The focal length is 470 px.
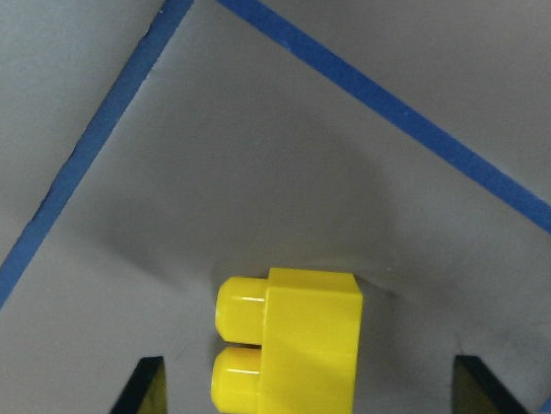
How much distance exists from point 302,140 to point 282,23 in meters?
0.049

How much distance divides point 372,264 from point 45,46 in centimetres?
16.9

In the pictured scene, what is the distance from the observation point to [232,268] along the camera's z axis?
0.209m

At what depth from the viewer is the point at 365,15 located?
193 millimetres

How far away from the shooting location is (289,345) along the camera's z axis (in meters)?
0.182

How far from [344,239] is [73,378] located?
0.457ft

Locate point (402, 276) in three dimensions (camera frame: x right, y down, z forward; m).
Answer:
(0.056, 0.031, 0.208)

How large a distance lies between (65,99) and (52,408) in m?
0.141

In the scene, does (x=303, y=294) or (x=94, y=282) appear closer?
(x=303, y=294)

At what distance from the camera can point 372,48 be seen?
194 mm

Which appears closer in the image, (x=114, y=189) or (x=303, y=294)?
(x=303, y=294)

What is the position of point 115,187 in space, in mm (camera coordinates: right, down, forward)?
(-70, -9, 205)

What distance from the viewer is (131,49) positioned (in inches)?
7.73

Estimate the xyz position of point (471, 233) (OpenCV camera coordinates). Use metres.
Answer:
(0.085, 0.012, 0.204)

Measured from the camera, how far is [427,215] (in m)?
0.203

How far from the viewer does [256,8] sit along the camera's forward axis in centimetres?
19.3

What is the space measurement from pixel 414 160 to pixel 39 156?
0.530ft

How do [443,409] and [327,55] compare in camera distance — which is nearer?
[327,55]

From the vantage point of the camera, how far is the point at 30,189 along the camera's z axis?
8.08 inches

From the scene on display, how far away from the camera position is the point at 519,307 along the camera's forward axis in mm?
209

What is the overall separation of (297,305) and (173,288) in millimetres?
62
